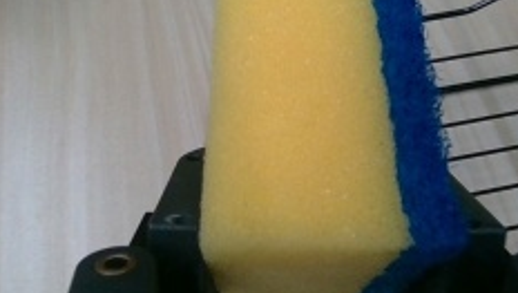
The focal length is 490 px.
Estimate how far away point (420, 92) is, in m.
0.067
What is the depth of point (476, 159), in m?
0.258
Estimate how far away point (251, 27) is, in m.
0.071
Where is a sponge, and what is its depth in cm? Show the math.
Location: (331, 211)
Edges: (210, 116), (438, 108)
Size in the image = √((438 − 210)² + (116 − 108)²) = 228 px
True size ≈ 3.1 cm
Distance from the camera = focal length × true size / size in the image = 490 × 3.1 / 228 = 6.7 cm
